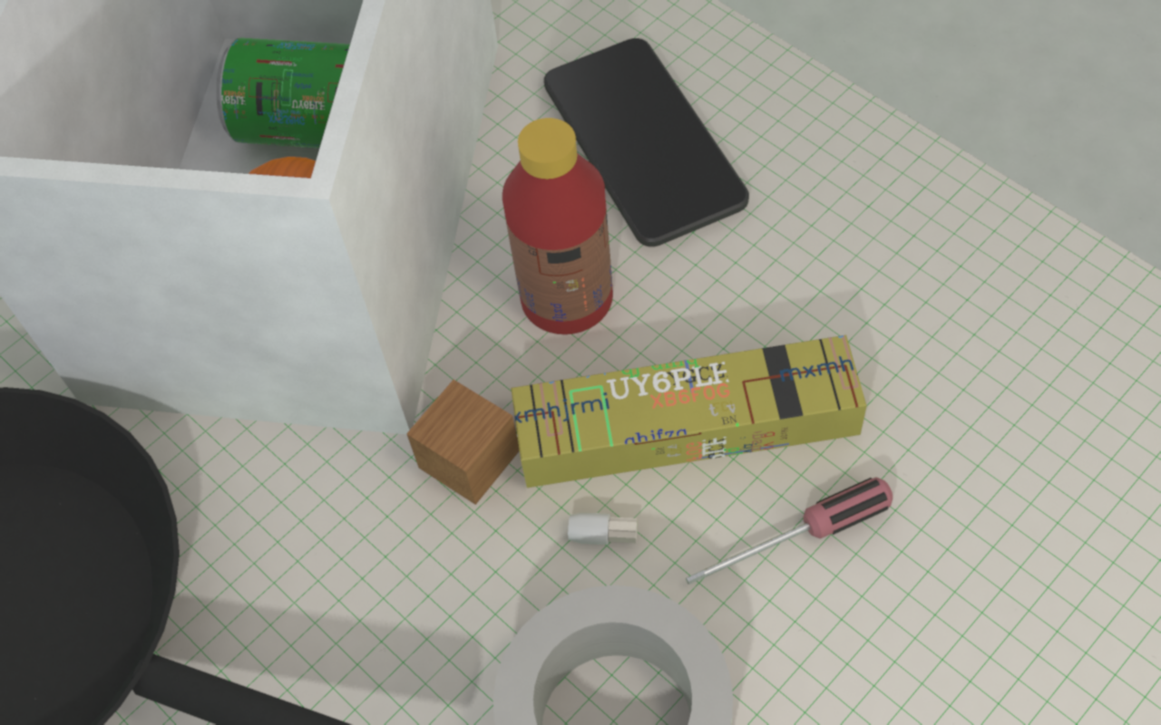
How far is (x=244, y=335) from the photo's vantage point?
0.750m

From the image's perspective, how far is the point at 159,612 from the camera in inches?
29.29

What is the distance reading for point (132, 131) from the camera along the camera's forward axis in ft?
2.825

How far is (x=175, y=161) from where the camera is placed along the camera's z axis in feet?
3.036

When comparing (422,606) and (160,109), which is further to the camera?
(160,109)

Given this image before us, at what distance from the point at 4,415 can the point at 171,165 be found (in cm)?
20.2

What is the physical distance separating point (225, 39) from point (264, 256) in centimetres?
36.4

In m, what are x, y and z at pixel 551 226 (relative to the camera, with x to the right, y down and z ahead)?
(-0.016, -0.072, 0.762)

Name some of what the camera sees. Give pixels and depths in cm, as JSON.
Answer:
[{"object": "plug", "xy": [601, 528], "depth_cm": 76.9}, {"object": "phone", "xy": [646, 142], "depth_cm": 91.1}]

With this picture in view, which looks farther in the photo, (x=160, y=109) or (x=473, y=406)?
(x=160, y=109)

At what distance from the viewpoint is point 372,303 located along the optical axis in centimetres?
71.8

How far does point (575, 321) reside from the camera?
83.9cm

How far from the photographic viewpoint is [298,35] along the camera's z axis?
0.976 metres

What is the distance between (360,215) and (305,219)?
0.040 meters

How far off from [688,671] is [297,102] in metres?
0.426

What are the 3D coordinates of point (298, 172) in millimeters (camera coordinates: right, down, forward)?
(-160, -108, 819)

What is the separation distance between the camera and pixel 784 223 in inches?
34.72

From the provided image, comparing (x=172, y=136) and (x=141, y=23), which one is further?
(x=172, y=136)
